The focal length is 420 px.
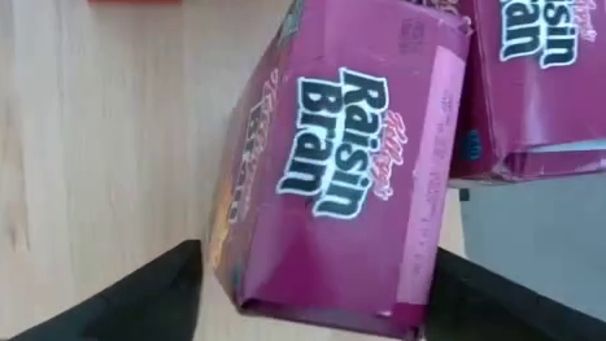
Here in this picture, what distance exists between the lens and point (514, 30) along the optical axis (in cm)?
9.8

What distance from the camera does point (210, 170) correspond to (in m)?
0.198

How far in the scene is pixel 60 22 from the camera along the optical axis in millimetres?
186

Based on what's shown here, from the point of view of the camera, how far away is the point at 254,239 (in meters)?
0.079

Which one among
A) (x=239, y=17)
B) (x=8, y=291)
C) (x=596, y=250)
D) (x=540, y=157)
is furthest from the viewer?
(x=596, y=250)

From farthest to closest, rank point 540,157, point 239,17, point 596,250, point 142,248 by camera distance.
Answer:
point 596,250
point 239,17
point 142,248
point 540,157

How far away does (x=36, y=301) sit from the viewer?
297 millimetres

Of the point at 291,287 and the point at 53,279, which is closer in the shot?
the point at 291,287

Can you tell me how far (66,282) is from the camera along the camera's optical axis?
304 mm

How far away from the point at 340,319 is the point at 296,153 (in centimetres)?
3.3

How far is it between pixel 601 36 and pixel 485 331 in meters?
0.072

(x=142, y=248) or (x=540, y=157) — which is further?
(x=142, y=248)

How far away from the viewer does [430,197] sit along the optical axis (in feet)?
0.286

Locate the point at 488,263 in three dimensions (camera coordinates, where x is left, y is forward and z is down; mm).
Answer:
(-568, 1331, 289)

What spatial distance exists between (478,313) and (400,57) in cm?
5.2

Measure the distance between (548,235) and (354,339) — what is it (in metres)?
1.432

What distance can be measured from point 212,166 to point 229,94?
0.119ft

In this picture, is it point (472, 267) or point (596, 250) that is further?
point (596, 250)

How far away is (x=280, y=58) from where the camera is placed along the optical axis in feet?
0.293

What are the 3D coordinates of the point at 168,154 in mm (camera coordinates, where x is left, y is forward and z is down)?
(64, 193, -7)

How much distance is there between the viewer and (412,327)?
0.084 m

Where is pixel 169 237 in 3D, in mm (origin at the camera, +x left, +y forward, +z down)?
(62, 190, 31)
